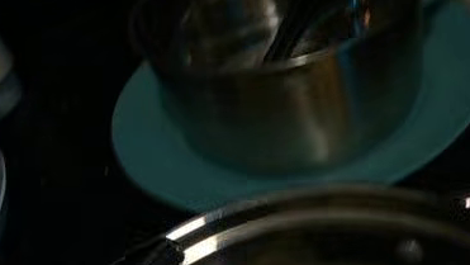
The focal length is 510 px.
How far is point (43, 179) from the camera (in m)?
0.315
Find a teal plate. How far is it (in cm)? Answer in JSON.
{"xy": [156, 156], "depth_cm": 28.3}
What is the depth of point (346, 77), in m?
0.234
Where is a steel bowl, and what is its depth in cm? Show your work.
Pixel: (311, 110)
Opposite edges: (147, 55), (419, 55)
Size in pixels = 419 - 147 = 272 px
Physical size ≈ 13.5 cm
Distance = focal length × physical size / size in pixels = 510 × 13.5 / 272 = 25.3 cm
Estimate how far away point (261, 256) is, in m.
0.193
